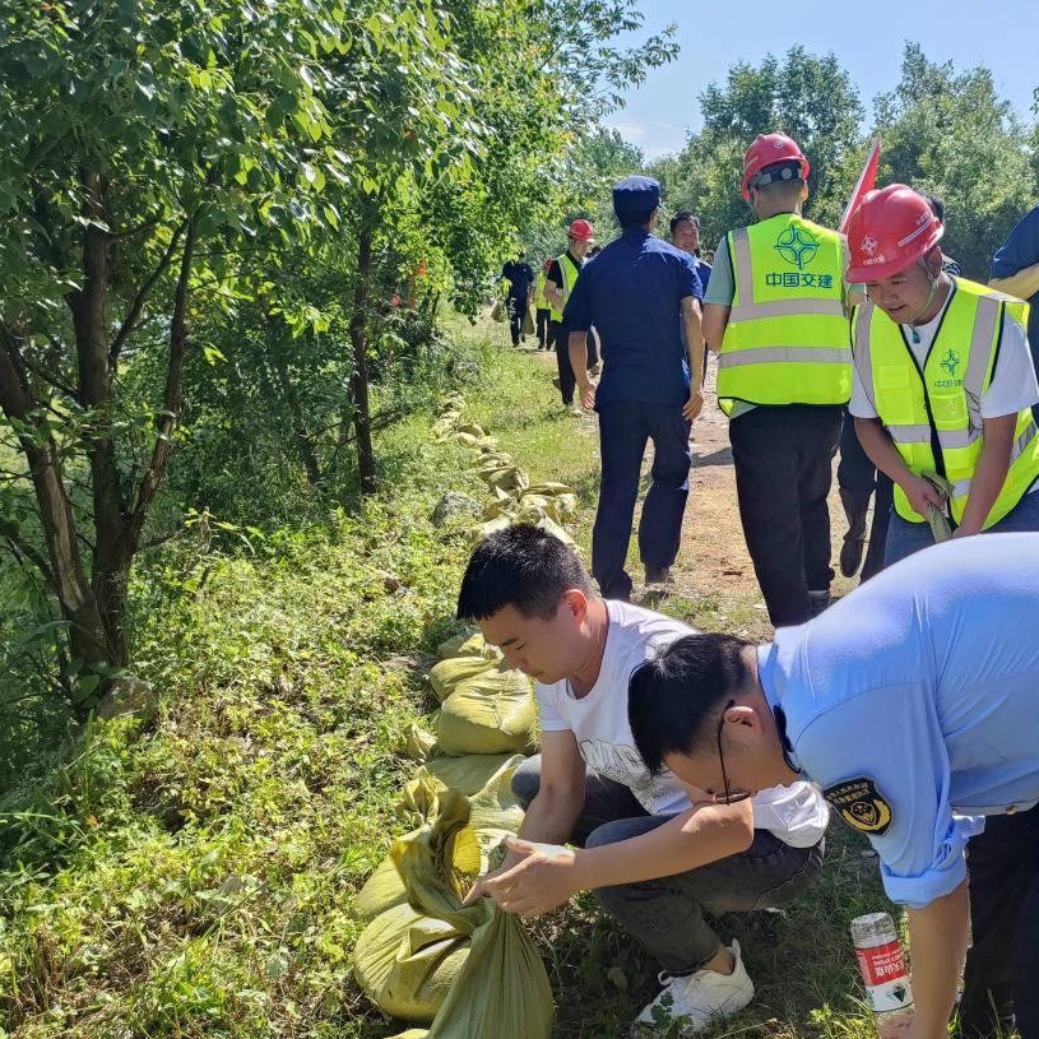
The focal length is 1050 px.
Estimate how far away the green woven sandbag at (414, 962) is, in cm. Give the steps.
Endpoints: (421, 913), (390, 1016)
Real span: about 23.5 cm
Apparent span = sqrt((421 - 390)^2 + (1016 - 913)^2) = 108 px
Depth = focal length * real span / apparent span = 1050 * 23.5 / 108 = 228.5 cm
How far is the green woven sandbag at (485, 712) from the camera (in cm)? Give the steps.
Endpoints: (434, 714), (537, 713)
Real span: about 32.5 cm
Apparent span = sqrt((537 - 434)^2 + (714 - 713)^2) = 103 px
Depth = focal length * real span / apparent span = 1050 * 32.5 / 103 = 331.3 cm
